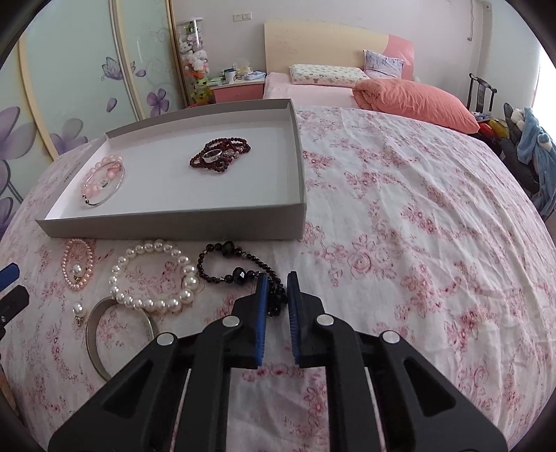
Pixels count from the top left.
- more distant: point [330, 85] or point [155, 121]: Point [330, 85]
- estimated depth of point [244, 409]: 80 mm
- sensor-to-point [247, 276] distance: 131 mm
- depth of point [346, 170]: 199 mm
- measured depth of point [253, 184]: 186 mm
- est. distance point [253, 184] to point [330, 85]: 1640 mm
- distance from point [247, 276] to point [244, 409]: 81 mm
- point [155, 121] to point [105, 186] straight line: 130 mm
